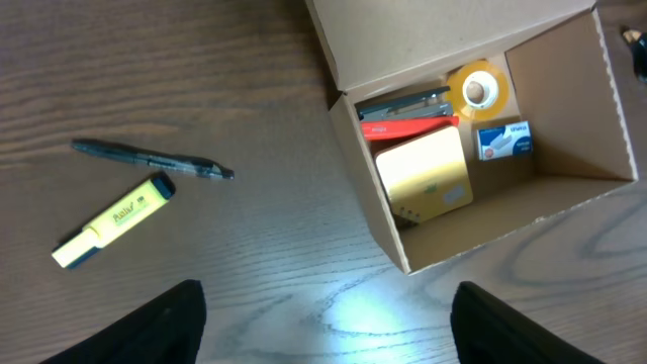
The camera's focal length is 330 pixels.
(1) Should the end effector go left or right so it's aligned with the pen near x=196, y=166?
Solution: Left
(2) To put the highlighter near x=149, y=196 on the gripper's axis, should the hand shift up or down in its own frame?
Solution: Down
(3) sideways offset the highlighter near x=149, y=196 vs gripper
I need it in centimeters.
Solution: 15.7 cm to the left
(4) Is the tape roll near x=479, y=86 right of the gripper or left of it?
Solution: Right
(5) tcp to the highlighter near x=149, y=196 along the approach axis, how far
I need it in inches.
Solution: 7.3 in
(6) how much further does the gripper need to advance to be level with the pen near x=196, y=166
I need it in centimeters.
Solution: 20.4 cm
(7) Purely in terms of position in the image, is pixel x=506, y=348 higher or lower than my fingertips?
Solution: Lower
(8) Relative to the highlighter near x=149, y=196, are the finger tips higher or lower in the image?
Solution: Lower
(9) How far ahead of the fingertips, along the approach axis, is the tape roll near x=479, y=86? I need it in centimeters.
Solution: 25.2 cm
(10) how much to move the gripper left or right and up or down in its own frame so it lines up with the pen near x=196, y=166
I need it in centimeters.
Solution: 11.8 cm to the left, 4.6 cm down
